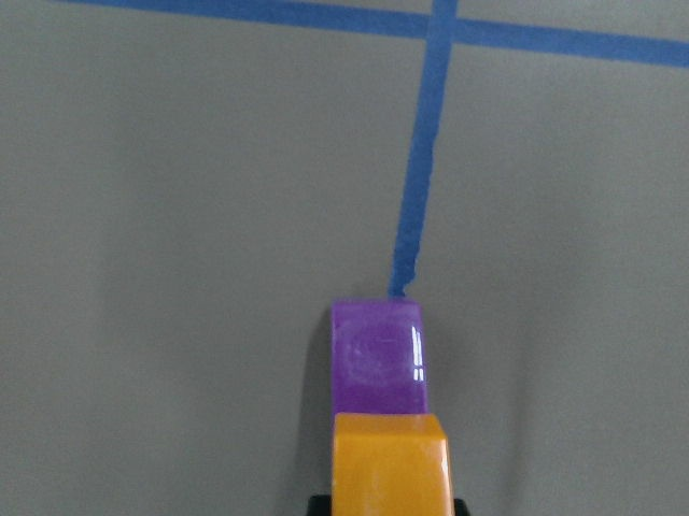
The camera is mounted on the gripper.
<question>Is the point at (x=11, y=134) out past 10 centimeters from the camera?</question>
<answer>yes</answer>
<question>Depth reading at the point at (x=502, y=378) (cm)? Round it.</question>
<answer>roughly 19 centimeters</answer>
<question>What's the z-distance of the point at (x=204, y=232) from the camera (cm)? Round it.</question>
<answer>roughly 20 centimeters</answer>
